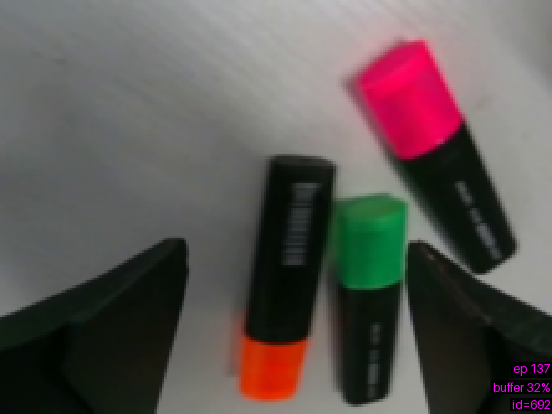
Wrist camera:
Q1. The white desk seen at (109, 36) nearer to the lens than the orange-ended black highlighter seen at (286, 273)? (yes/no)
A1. Yes.

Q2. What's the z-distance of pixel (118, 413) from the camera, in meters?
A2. 0.100

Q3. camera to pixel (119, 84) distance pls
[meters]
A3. 0.151

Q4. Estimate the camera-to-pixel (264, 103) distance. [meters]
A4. 0.162

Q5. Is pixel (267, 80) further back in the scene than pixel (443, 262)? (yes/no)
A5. Yes.

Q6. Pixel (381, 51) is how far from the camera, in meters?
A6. 0.160

